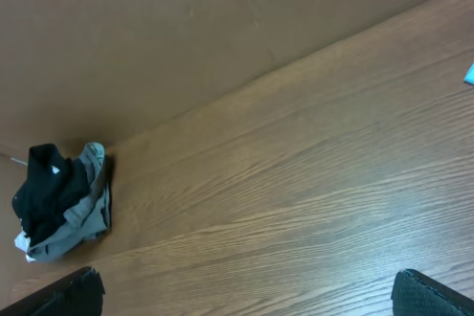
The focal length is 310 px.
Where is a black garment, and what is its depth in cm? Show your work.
Location: (55, 187)
Opposite edges: (20, 217), (69, 159)
Size in the image = √((69 − 20)² + (217 − 159)²) = 76 px
True size ≈ 20.2 cm
Distance = focal length × true size ÷ size in the image = 310 × 20.2 ÷ 76 = 82.4 cm
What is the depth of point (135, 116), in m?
0.897
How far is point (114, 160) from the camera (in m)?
0.967
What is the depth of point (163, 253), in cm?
71.4
